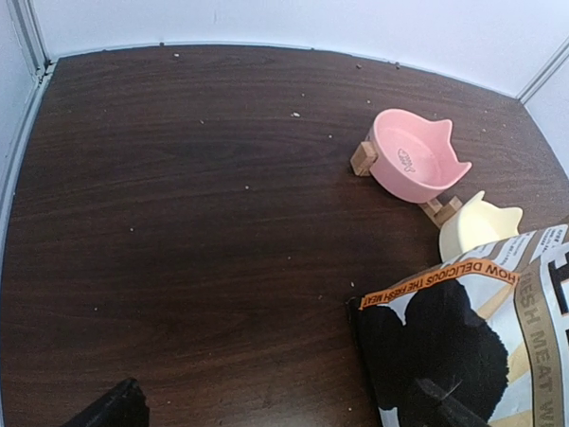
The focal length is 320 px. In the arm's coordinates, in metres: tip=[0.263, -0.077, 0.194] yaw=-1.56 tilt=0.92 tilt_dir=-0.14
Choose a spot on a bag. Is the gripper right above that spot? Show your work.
Bag: at (462, 345)
Where the gripper would land: (235, 392)
Error right in the picture ≈ 0.120 m
Error up in the picture ≈ 0.021 m
Picture right, in the arm's axes = (cos(yaw), sin(yaw)) = (cos(-1.56), sin(-1.56)) = (0.011, -1.000)
Picture up, in the arm's axes = (-sin(yaw), cos(yaw)) = (1.000, 0.011)
Move = error right × picture right + error up × picture up = 0.120 × (0.011, -1.000) + 0.021 × (1.000, 0.011) = (0.022, -0.120) m
New position = tip + move = (0.263, -0.077) + (0.022, -0.120) = (0.285, -0.197) m
Distance to move = √(0.022² + (-0.120)²) = 0.122 m
Lined up (within 0.02 m)? 0.122 ≥ 0.02, so no
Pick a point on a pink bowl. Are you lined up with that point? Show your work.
Pink bowl: at (416, 166)
Where the gripper would land: (235, 392)
Error right in the picture ≈ 0.216 m
Error up in the picture ≈ 0.264 m
Picture right, in the arm's axes = (cos(yaw), sin(yaw)) = (cos(-1.56), sin(-1.56)) = (0.011, -1.000)
Picture up, in the arm's axes = (-sin(yaw), cos(yaw)) = (1.000, 0.011)
Move = error right × picture right + error up × picture up = 0.216 × (0.011, -1.000) + 0.264 × (1.000, 0.011) = (0.266, -0.213) m
New position = tip + move = (0.263, -0.077) + (0.266, -0.213) = (0.529, -0.290) m
Distance to move = √(0.266² + (-0.213)²) = 0.341 m
Lined up (within 0.02 m)? 0.341 ≥ 0.02, so no
